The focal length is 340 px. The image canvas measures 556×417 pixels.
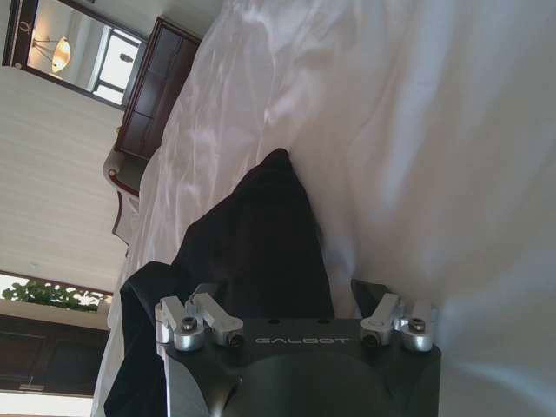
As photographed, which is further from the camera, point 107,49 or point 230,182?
point 107,49

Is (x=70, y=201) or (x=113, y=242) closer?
(x=70, y=201)

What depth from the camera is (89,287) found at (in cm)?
419.2

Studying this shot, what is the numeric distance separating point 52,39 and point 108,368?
3.135m

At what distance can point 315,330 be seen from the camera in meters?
0.132

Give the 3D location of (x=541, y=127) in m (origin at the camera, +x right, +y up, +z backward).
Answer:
(0.099, 0.031, -0.125)

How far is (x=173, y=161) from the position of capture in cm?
86.2

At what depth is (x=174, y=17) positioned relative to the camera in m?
2.957

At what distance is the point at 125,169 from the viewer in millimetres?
2999

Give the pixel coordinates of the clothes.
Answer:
[252,234]

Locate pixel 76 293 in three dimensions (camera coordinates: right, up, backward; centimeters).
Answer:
(-285.6, -118.3, -490.5)

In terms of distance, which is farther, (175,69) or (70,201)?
(70,201)

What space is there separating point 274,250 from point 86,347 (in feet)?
16.993

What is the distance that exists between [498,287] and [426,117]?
0.310 feet

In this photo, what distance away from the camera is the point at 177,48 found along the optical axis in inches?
104.95

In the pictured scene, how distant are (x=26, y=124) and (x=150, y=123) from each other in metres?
1.255

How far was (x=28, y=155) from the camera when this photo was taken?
3.267 meters

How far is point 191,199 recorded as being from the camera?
589mm
